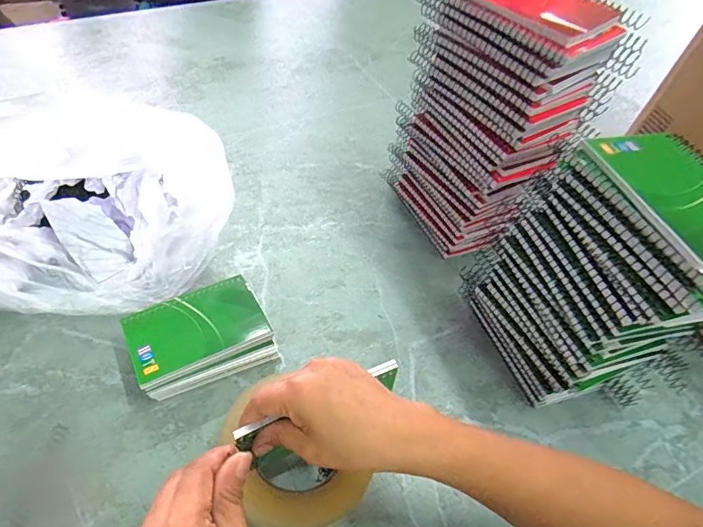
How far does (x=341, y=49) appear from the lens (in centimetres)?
94.9

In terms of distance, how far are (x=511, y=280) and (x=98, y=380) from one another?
429 mm

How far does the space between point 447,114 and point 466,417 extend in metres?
0.313

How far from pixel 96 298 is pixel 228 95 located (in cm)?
48.0

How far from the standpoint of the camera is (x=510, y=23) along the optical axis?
0.383 meters

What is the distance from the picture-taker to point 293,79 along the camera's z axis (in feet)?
2.777

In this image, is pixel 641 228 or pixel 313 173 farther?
pixel 313 173

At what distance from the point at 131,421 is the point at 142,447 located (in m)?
0.030

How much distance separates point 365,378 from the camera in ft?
0.968

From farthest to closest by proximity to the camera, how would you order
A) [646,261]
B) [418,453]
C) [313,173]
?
[313,173] → [646,261] → [418,453]

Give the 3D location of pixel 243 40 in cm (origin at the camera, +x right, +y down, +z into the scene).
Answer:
(-23.1, -46.9, 93.4)

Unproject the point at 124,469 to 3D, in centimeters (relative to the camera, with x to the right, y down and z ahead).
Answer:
(-20.8, 18.8, 38.6)

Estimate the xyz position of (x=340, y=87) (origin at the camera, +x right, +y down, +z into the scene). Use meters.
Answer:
(-0.025, -0.327, 0.838)

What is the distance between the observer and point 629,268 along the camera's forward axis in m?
0.336

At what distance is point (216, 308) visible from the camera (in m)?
0.448

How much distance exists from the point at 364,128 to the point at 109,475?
60.4 centimetres

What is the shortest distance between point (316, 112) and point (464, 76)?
0.385 m

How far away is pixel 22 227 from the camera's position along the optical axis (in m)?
0.490

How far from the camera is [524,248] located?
42.8 centimetres

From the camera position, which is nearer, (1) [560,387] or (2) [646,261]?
(2) [646,261]

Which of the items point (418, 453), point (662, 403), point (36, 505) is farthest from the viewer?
point (662, 403)

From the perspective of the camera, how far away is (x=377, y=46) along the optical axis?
37.65 inches

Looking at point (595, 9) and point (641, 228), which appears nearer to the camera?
point (641, 228)
